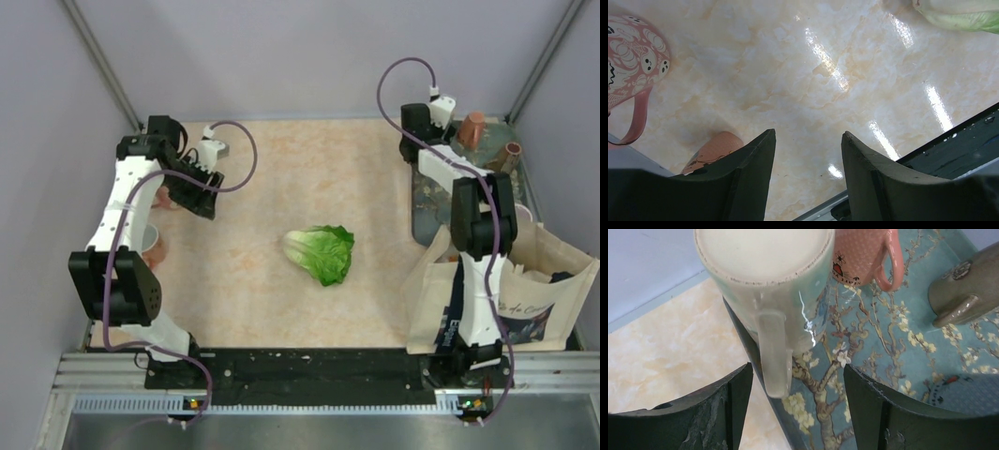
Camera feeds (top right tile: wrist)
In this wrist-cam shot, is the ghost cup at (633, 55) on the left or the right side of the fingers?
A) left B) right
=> A)
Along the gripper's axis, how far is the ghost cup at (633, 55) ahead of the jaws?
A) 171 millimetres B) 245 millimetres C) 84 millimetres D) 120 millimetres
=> C)
